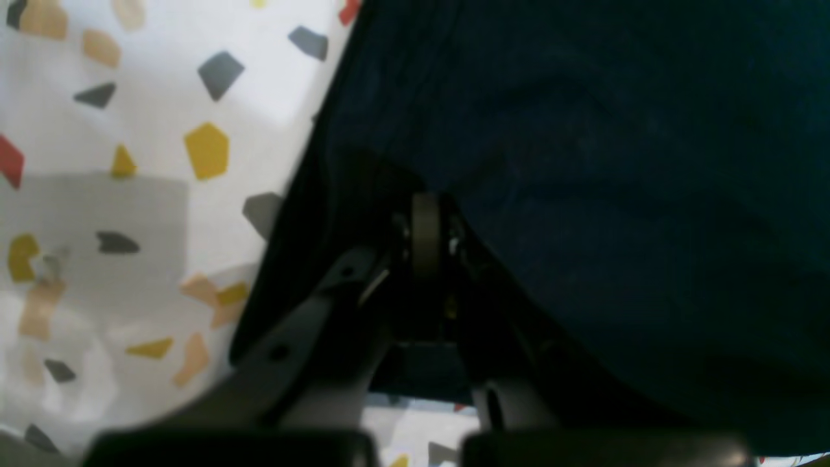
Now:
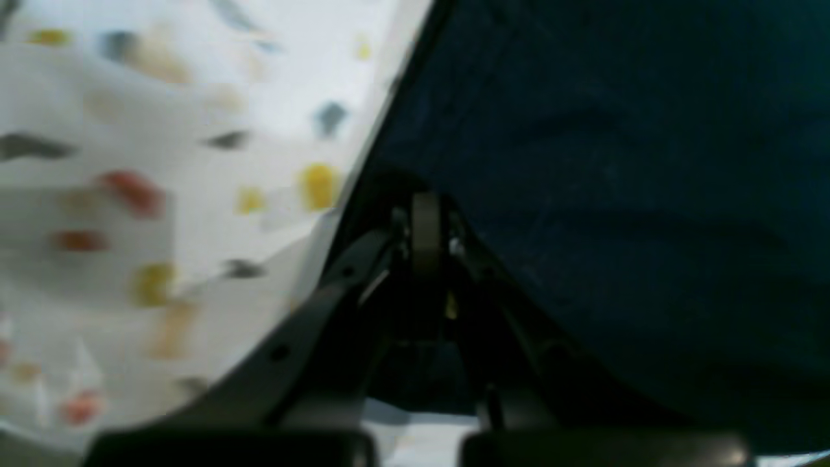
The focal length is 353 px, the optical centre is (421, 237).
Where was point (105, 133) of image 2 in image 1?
out of view
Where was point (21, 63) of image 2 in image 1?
out of view
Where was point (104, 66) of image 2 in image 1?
out of view
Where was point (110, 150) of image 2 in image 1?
out of view
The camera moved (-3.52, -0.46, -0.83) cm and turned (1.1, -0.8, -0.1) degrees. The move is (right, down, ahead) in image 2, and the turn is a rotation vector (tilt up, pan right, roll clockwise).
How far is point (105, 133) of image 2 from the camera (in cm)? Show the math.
Same point in image 1: out of view, so can't triangulate
Depth ≈ 8.7 cm
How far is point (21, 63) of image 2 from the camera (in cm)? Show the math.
Same point in image 1: out of view, so can't triangulate
Depth ≈ 7.9 cm
